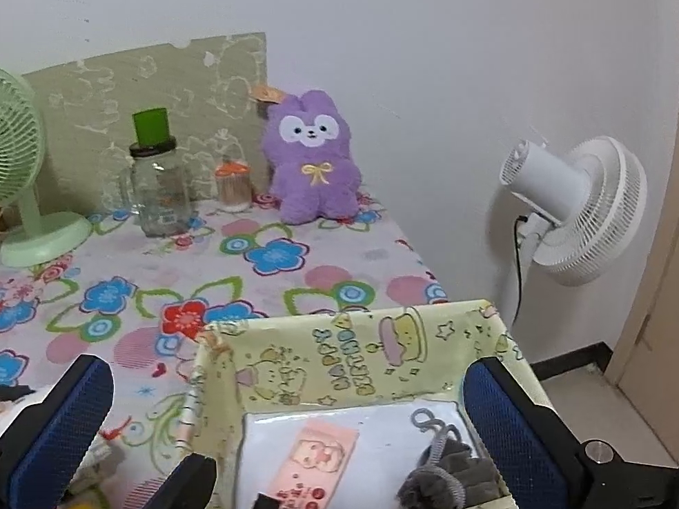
width across the purple plush at (308, 138) - 119 mm.
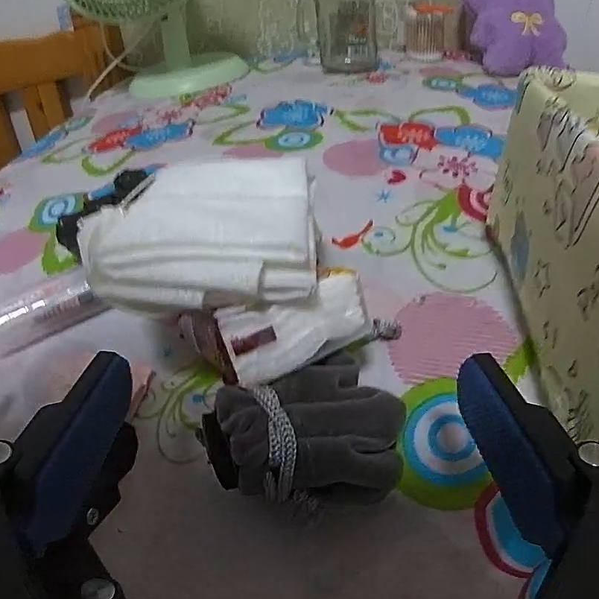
width across the white cloth at (216, 232) - 77 mm.
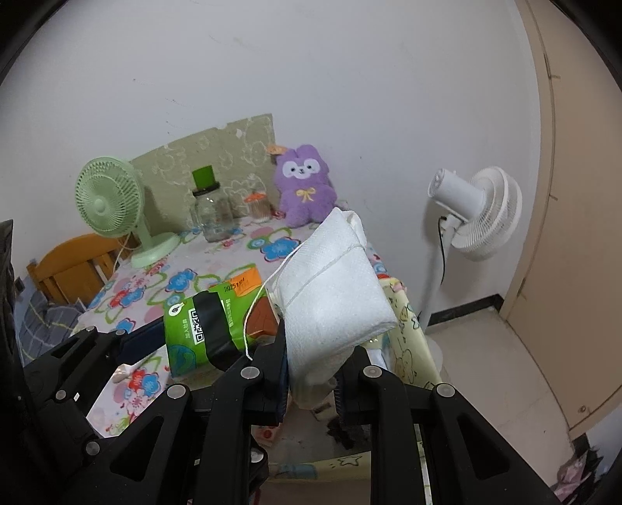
width across the purple plush bunny at (301, 176) - 125 mm.
